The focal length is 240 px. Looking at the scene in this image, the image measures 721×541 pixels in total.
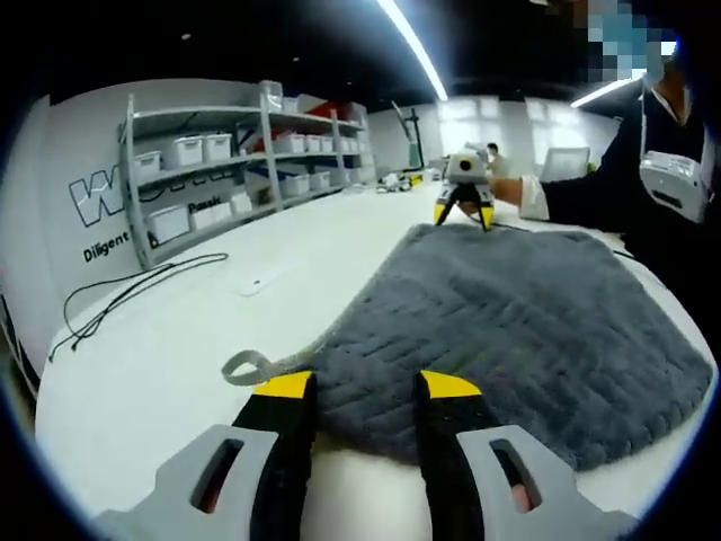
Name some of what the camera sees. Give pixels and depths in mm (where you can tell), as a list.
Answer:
- white table (169, 361): 160 mm
- black cable (124, 295)

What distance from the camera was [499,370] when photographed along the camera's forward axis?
0.365ft

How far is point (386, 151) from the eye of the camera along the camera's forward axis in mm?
5356

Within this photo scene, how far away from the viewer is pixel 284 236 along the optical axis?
1.850 ft

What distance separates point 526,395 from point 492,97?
22.028 ft

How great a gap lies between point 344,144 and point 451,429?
424.7cm

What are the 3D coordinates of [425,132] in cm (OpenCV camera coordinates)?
(155.6, -353.8, 528.3)

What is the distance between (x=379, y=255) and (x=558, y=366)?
270 mm

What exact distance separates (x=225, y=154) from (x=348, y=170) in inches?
106.14

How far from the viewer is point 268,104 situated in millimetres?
2087

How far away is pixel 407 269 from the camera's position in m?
0.244

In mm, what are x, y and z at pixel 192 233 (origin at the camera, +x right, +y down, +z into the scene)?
(-1505, -317, 1675)

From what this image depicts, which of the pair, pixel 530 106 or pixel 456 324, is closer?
pixel 456 324

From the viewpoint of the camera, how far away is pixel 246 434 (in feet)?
0.188

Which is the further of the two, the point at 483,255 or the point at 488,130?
the point at 488,130

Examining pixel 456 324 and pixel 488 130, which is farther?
pixel 488 130

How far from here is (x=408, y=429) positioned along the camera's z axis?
0.090 meters

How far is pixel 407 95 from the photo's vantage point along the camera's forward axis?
4536 mm
